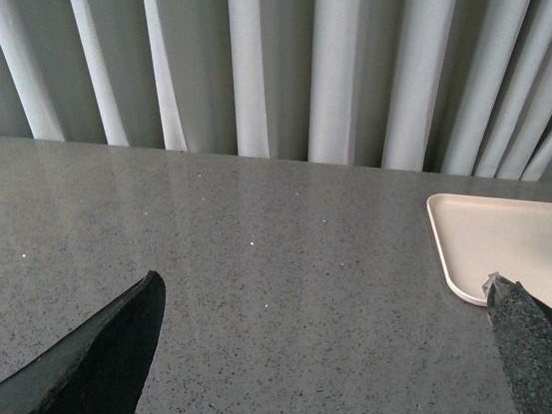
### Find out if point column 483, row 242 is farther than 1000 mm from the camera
no

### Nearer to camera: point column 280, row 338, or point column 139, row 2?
point column 280, row 338

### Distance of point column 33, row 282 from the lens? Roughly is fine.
441 mm

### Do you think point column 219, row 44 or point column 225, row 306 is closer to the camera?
point column 225, row 306

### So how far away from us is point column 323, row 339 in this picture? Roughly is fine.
375 mm

